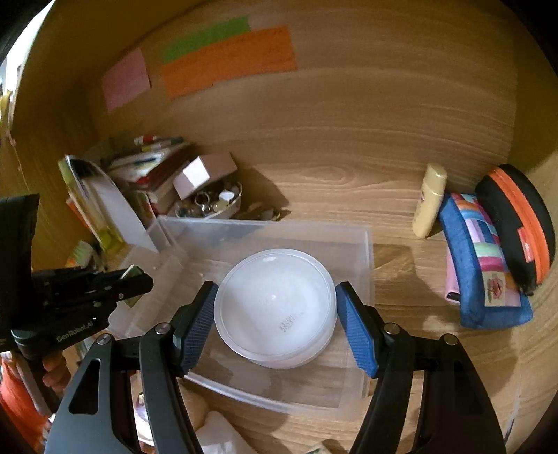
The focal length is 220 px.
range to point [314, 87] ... 8 in
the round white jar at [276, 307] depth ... 4 in
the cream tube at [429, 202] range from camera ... 8 in
